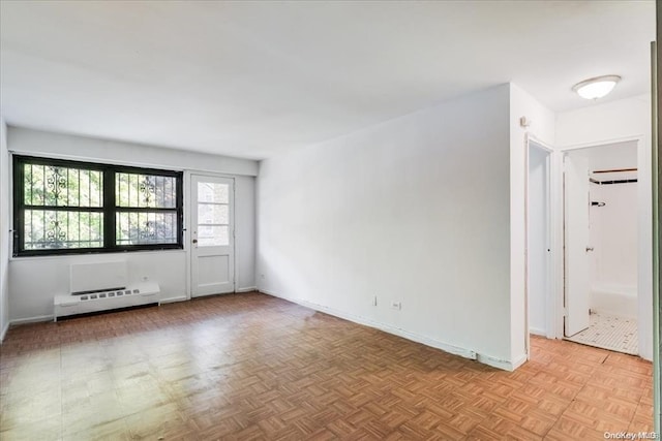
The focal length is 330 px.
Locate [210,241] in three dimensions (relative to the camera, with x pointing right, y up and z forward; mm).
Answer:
(-2171, -373, 5957)

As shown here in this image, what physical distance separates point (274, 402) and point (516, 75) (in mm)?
3188

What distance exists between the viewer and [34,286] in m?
4.36

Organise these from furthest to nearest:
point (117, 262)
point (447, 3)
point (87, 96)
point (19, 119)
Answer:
1. point (117, 262)
2. point (19, 119)
3. point (87, 96)
4. point (447, 3)

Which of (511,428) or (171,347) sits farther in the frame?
(171,347)

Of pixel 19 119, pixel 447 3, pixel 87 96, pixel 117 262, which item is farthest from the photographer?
pixel 117 262

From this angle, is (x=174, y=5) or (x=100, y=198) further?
(x=100, y=198)

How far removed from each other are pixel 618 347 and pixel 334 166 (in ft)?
12.2

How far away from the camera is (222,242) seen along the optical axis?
6102mm

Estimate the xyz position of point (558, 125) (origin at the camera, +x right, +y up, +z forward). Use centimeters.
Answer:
(247, 104, 360)

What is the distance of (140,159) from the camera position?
5059mm

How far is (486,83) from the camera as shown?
9.40 ft

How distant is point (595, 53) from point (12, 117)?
561cm

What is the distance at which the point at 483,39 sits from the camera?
2189 mm

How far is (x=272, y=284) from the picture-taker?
5.97m

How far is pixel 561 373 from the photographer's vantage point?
2.78m

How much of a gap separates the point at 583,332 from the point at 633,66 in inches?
110

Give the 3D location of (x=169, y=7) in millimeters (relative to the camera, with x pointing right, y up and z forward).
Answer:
(-903, 1188, 1844)

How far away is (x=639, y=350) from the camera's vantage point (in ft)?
10.1

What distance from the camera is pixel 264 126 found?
4125 mm

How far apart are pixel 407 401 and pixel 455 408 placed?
1.07 ft

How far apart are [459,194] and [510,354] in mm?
1476
